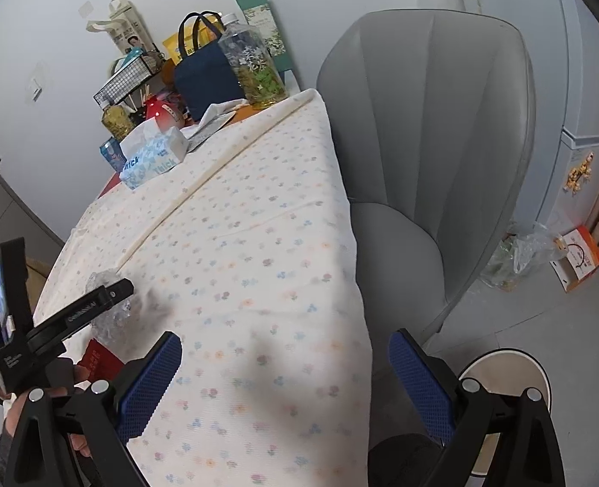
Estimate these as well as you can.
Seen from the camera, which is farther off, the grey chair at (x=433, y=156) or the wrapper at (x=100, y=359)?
the grey chair
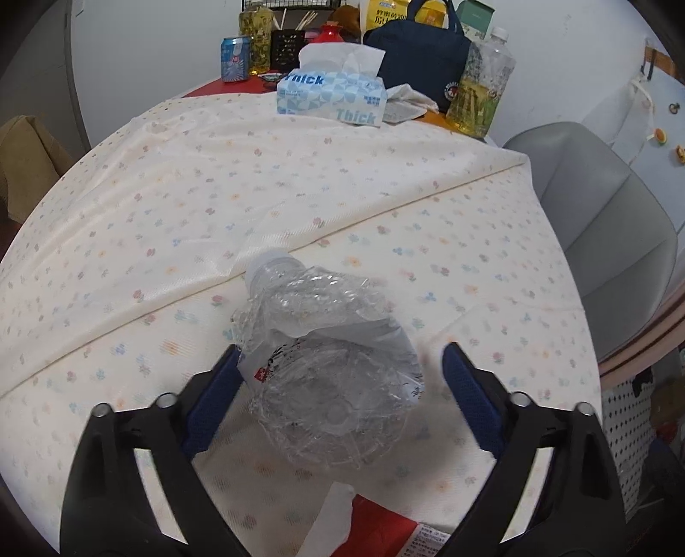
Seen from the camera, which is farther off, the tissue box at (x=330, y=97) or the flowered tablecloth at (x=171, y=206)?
the tissue box
